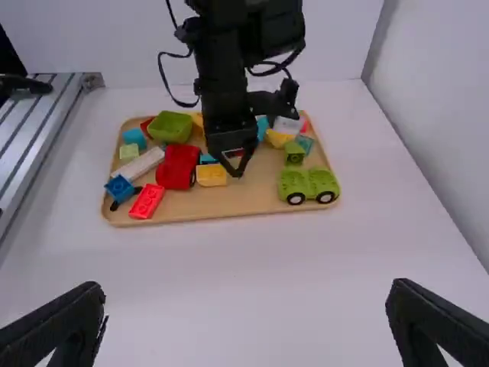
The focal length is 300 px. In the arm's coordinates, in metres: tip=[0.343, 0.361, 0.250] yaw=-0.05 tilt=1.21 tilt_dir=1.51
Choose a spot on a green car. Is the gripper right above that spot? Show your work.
Green car: pixel (301, 185)
Where the gripper would land: below the image
Offset right in the image ~ 0.092 m
Offset up in the image ~ 0.285 m
Image right, in the arm's axes = (cos(yaw), sin(yaw)) = (cos(-0.05), sin(-0.05)) = (0.999, -0.050)
Image up, in the arm's axes = (-sin(yaw), cos(yaw)) = (0.050, 0.999)
Move = offset right * image right + offset up * image up = 0.092 * (0.999, -0.050) + 0.285 * (0.050, 0.999) = (0.106, 0.280) m
Goal = tip + move = (0.343, 0.361) + (0.106, 0.280) = (0.449, 0.641) m
Distance to move = sqrt(0.106**2 + 0.280**2) = 0.299 m
Lined up (within 0.02 m)? 0.299 >= 0.02, so no
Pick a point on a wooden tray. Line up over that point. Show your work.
Wooden tray: pixel (252, 195)
Where the gripper would land: below the image
Offset right in the image ~ 0.016 m
Offset up in the image ~ 0.287 m
Image right, in the arm's axes = (cos(yaw), sin(yaw)) = (cos(-0.05), sin(-0.05)) = (0.999, -0.050)
Image up, in the arm's axes = (-sin(yaw), cos(yaw)) = (0.050, 0.999)
Move = offset right * image right + offset up * image up = 0.016 * (0.999, -0.050) + 0.287 * (0.050, 0.999) = (0.030, 0.286) m
Goal = tip + move = (0.343, 0.361) + (0.030, 0.286) = (0.373, 0.647) m
Distance to move = sqrt(0.030**2 + 0.286**2) = 0.288 m
Lined up already (within 0.02 m)? 0.288 >= 0.02, so no
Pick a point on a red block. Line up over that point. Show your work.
Red block: pixel (147, 202)
Where the gripper would land: below the image
Offset right in the image ~ -0.148 m
Offset up in the image ~ 0.260 m
Image right, in the arm's axes = (cos(yaw), sin(yaw)) = (cos(-0.05), sin(-0.05)) = (0.999, -0.050)
Image up, in the arm's axes = (-sin(yaw), cos(yaw)) = (0.050, 0.999)
Move = offset right * image right + offset up * image up = -0.148 * (0.999, -0.050) + 0.260 * (0.050, 0.999) = (-0.135, 0.267) m
Goal = tip + move = (0.343, 0.361) + (-0.135, 0.267) = (0.208, 0.628) m
Distance to move = sqrt((-0.135)**2 + 0.267**2) = 0.299 m
Lined up already (within 0.02 m)? 0.299 >= 0.02, so no
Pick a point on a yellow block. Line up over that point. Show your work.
Yellow block: pixel (211, 175)
Where the gripper would land: below the image
Offset right in the image ~ -0.051 m
Offset up in the image ~ 0.308 m
Image right, in the arm's axes = (cos(yaw), sin(yaw)) = (cos(-0.05), sin(-0.05)) = (0.999, -0.050)
Image up, in the arm's axes = (-sin(yaw), cos(yaw)) = (0.050, 0.999)
Move = offset right * image right + offset up * image up = -0.051 * (0.999, -0.050) + 0.308 * (0.050, 0.999) = (-0.036, 0.310) m
Goal = tip + move = (0.343, 0.361) + (-0.036, 0.310) = (0.307, 0.671) m
Distance to move = sqrt((-0.036)**2 + 0.310**2) = 0.312 m
Lined up already (within 0.02 m)? 0.312 >= 0.02, so no
